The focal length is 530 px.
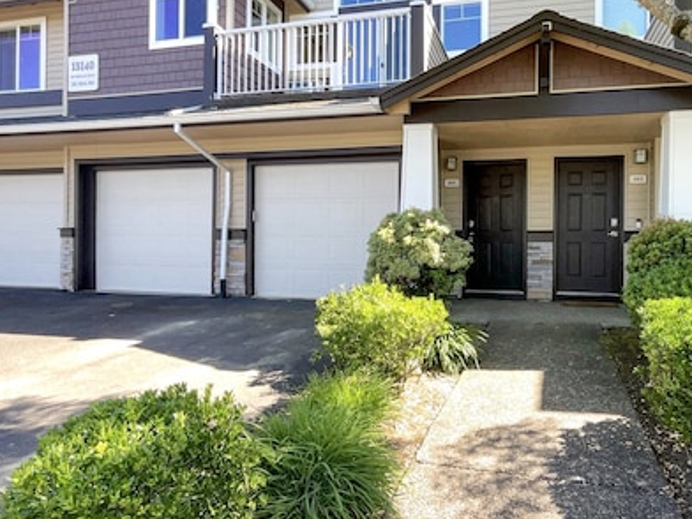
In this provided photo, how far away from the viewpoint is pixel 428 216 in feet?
19.0

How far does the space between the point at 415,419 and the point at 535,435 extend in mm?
809

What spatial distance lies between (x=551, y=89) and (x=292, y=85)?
14.3ft

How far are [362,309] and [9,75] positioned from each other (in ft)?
36.1

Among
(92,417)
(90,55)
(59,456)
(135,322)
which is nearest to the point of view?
(59,456)

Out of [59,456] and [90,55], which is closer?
[59,456]

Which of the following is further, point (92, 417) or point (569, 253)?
point (569, 253)

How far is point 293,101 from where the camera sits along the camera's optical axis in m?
7.96

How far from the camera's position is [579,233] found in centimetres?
779

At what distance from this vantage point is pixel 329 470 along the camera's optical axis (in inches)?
100

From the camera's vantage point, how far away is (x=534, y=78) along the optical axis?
5.72 m

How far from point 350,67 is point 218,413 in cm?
670

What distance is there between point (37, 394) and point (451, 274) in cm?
381

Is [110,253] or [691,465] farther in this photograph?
[110,253]

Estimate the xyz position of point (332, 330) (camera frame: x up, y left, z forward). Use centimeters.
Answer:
(-53, 7, 413)

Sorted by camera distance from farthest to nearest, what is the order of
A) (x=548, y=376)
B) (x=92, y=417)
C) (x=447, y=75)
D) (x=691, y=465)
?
(x=447, y=75), (x=548, y=376), (x=691, y=465), (x=92, y=417)

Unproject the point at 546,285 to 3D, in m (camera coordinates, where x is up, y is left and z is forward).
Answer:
(-0.40, -3.14, 7.88)

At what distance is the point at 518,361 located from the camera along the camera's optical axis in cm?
472

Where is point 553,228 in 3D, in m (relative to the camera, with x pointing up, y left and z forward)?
(0.48, -3.27, 7.86)

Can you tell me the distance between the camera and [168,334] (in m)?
6.57

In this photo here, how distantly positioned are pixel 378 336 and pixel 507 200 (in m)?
5.10

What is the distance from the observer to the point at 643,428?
127 inches

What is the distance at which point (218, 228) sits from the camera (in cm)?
941
